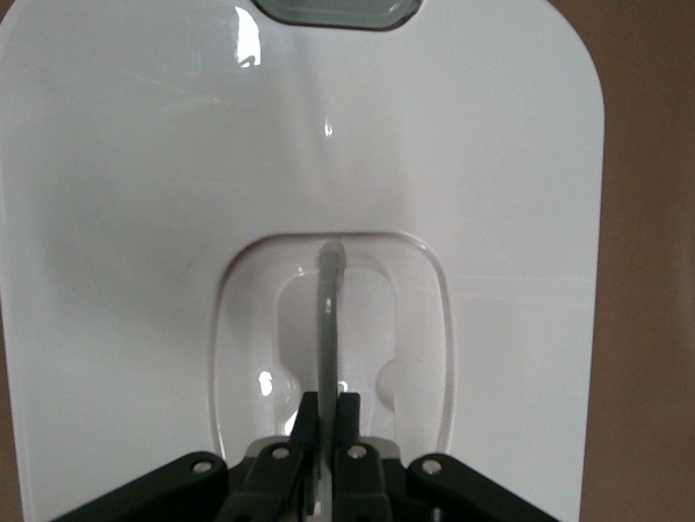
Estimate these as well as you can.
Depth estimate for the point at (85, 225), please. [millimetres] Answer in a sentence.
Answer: From the lens, the point at (85, 225) is about 159 millimetres away.
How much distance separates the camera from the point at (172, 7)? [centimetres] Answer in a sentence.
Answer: The point at (172, 7) lies at roughly 15 centimetres from the camera.
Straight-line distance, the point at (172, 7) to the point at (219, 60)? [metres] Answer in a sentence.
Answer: The distance from the point at (172, 7) to the point at (219, 60) is 0.02 metres.
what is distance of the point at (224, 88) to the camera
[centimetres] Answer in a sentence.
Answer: The point at (224, 88) appears at a camera distance of 16 centimetres.
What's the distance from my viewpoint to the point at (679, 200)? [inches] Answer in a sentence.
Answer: The estimated depth of the point at (679, 200) from the camera is 17 inches.
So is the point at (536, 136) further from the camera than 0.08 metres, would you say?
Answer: yep
